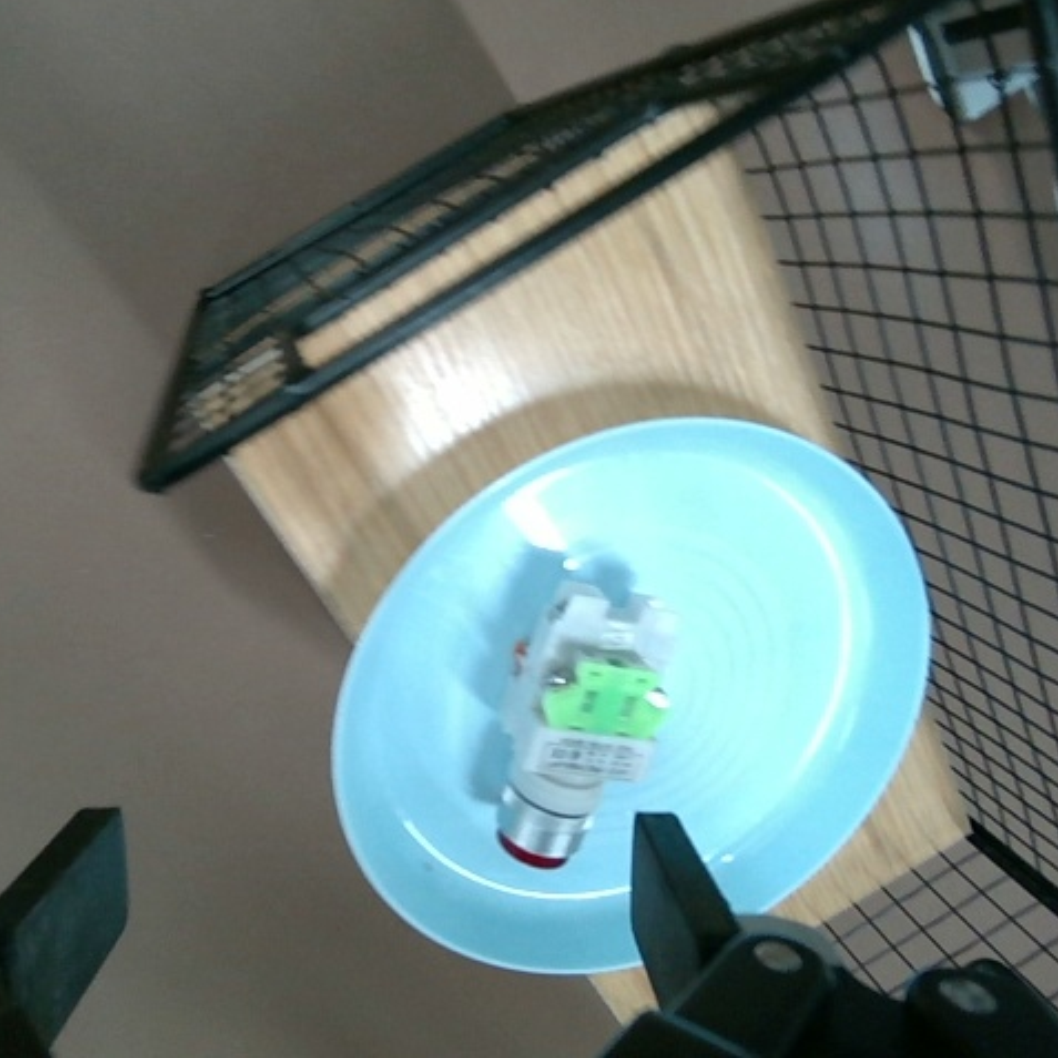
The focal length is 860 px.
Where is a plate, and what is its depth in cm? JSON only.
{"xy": [784, 564], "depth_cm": 25.8}
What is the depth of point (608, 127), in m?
0.212
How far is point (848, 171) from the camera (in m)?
0.391
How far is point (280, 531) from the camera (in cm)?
23.0
